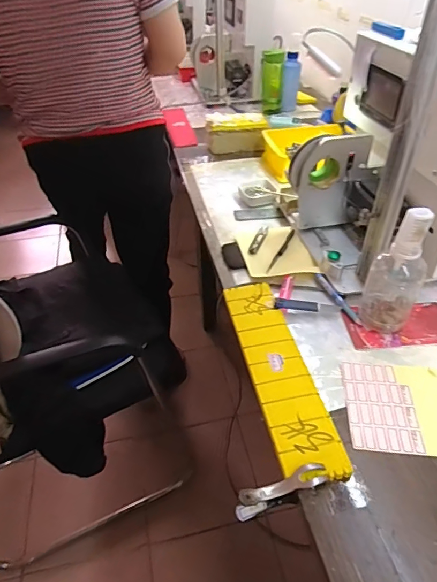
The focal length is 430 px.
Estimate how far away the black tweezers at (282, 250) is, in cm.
81.6
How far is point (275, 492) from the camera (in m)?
0.473
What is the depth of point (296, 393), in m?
0.610
